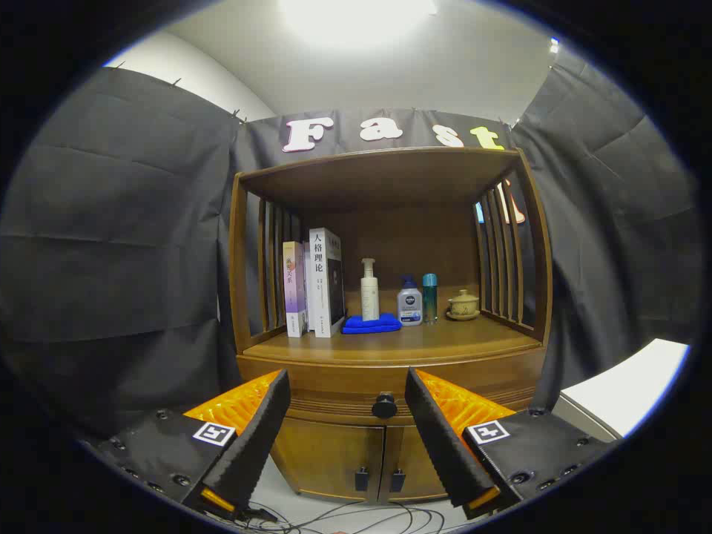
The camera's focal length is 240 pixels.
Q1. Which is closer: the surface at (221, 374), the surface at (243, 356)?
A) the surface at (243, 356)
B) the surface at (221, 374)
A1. A

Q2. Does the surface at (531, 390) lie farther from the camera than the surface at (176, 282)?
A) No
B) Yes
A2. A

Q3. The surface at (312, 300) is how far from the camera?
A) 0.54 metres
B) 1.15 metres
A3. A

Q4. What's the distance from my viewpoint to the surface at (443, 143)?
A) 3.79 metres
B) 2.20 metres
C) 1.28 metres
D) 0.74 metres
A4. C

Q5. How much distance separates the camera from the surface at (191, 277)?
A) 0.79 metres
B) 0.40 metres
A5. A

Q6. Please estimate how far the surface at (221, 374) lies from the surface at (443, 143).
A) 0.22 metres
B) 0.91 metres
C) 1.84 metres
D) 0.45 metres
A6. C

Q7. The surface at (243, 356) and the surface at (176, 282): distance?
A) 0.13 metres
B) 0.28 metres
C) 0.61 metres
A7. C

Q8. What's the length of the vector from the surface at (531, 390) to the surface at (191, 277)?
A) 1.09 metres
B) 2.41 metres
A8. A

